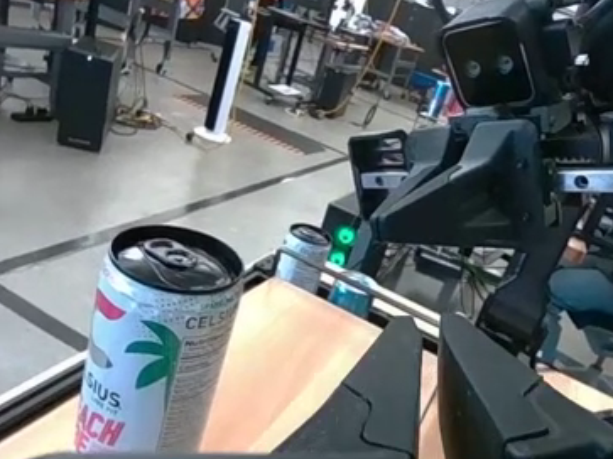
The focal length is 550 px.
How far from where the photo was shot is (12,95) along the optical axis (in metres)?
3.765

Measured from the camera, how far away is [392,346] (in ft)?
0.283

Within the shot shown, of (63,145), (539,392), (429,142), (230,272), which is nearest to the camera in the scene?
(539,392)

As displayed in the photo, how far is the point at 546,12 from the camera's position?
244 mm

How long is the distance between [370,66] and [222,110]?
1.997 meters

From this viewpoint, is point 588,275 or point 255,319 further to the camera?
point 588,275

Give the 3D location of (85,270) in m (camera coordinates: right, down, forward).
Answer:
(-0.887, 0.171, 2.333)

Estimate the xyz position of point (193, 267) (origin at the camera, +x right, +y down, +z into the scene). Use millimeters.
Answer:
(-46, 16, 233)

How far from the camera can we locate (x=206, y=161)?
4.031 m

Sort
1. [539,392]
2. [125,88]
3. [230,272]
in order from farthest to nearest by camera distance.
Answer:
[125,88], [230,272], [539,392]

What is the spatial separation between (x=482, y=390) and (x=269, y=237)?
10.219 feet

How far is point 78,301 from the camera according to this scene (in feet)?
6.982

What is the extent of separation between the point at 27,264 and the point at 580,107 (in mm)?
2340

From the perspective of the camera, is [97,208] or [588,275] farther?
[97,208]

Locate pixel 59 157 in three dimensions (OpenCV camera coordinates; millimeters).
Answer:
(-1405, -409, 3350)

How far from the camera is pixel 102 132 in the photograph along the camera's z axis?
3.569 metres

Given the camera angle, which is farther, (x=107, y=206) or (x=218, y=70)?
(x=218, y=70)

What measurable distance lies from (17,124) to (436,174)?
3.890 meters

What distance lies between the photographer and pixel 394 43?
18.060 ft

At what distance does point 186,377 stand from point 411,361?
16.9 centimetres

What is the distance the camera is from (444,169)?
10.05 inches

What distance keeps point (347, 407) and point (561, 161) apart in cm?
21.0

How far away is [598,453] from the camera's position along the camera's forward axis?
0.125 ft
